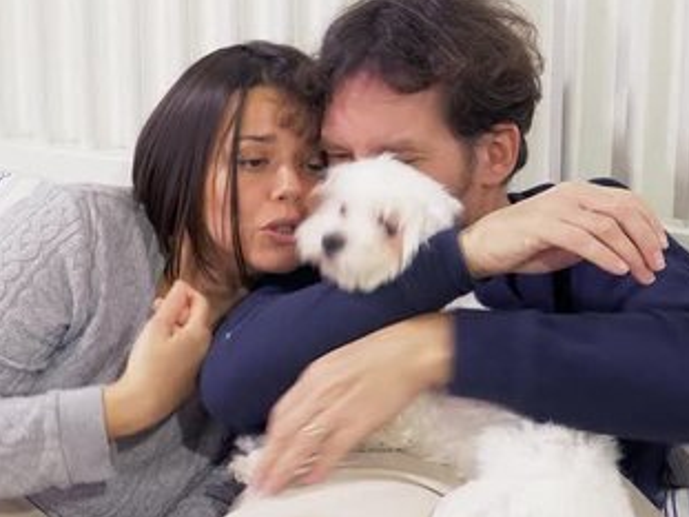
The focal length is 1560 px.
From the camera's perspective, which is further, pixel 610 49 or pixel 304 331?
pixel 610 49

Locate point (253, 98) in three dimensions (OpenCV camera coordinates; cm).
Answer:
(-9, -16, 159)

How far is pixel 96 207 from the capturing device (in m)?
1.61

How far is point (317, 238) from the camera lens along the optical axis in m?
1.43

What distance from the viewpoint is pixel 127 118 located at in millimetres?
2231

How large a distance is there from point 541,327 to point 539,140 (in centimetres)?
53

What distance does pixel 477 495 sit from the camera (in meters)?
1.33

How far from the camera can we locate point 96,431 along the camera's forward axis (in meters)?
1.48

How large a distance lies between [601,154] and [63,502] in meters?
0.74

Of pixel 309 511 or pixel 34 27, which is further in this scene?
pixel 34 27

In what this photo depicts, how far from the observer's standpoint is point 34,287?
5.08 ft

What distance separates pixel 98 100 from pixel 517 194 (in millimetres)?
789

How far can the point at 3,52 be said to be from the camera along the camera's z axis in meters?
2.34

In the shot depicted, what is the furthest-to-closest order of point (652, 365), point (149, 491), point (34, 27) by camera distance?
point (34, 27)
point (149, 491)
point (652, 365)

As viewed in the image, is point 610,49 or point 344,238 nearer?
point 344,238

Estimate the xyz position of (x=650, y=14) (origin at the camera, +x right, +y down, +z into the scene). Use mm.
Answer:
(345, -276, 1779)

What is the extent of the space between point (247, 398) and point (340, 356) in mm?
111

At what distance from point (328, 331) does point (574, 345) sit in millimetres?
226

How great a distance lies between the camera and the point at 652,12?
1.78 meters

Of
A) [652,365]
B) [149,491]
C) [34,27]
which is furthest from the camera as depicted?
[34,27]

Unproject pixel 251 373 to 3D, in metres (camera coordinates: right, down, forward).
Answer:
(-0.09, 0.11, 1.45)

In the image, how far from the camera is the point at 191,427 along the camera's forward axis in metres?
1.63

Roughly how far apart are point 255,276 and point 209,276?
0.06 meters
